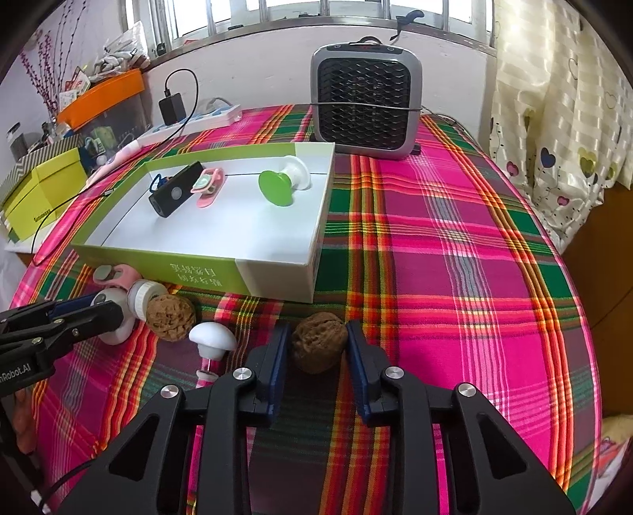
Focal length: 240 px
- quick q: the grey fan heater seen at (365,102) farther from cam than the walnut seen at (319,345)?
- yes
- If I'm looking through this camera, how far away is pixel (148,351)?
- ~12.2 cm
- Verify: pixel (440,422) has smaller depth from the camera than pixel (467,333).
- yes
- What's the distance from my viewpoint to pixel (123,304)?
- ~12.6 cm
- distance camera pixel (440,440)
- ~8.5 cm
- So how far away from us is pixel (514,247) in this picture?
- ~15.8 cm
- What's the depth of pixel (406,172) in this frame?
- ~22.8 cm
